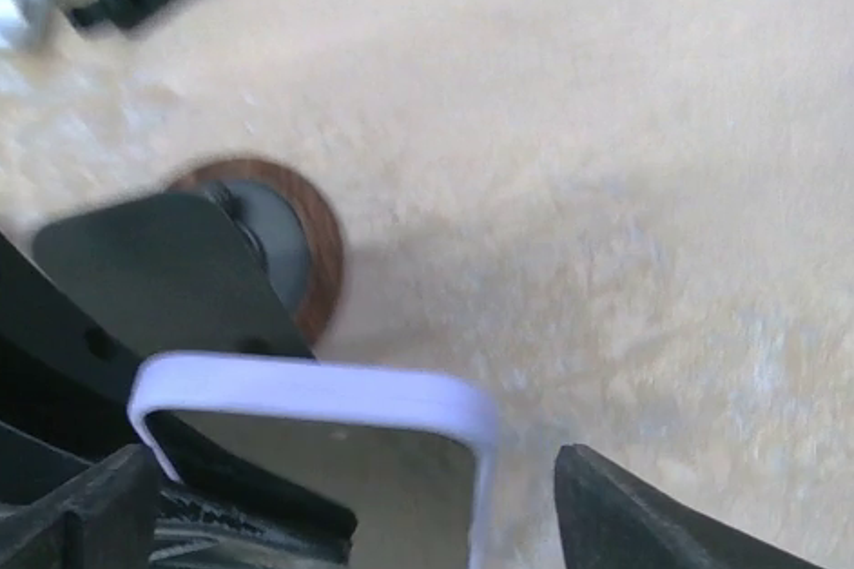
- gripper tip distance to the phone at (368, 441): 1 centimetre.
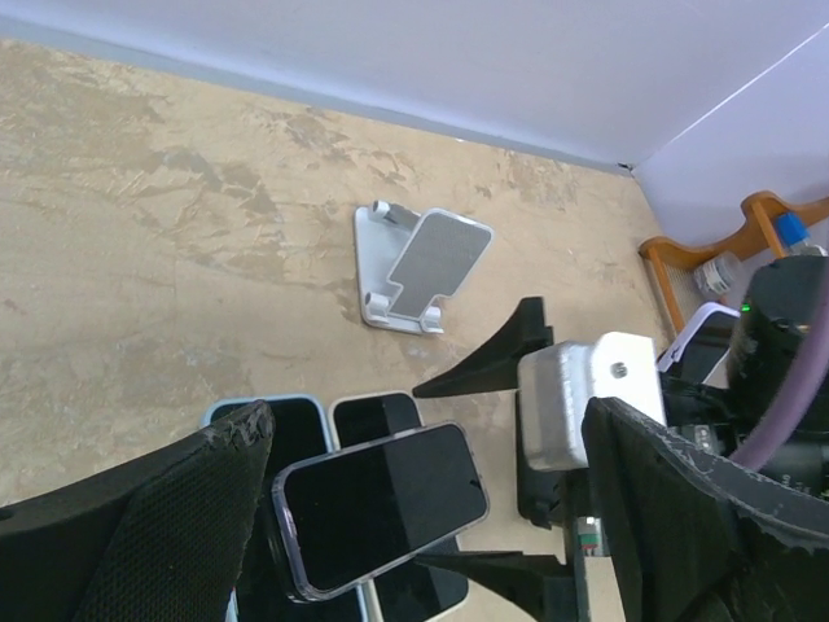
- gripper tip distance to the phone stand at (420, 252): 26 centimetres.
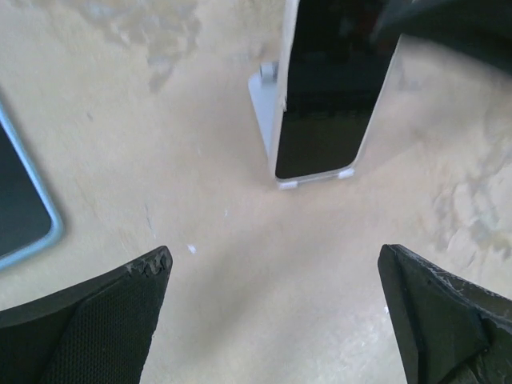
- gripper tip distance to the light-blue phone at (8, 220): 21 centimetres.
